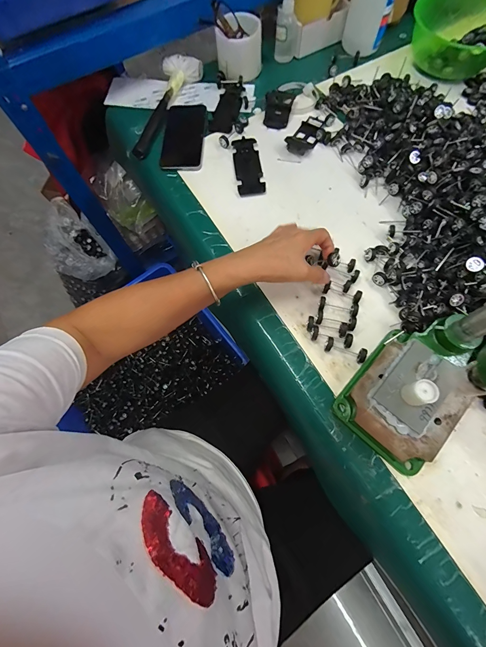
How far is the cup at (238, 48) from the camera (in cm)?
57.9
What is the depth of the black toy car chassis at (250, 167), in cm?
51.8
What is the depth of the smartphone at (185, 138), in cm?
54.8
